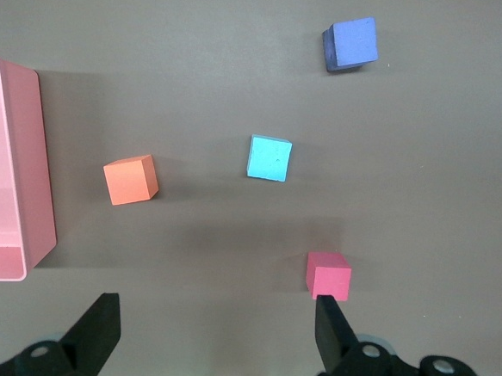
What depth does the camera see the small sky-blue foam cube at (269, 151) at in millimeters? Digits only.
496
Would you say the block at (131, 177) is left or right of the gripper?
left
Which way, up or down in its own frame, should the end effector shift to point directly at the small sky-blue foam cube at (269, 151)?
up
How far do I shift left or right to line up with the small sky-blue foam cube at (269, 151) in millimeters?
right: 52
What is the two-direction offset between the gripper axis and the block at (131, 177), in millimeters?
left: 154 and up: 31
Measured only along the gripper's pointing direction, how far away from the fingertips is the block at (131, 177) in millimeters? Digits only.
340
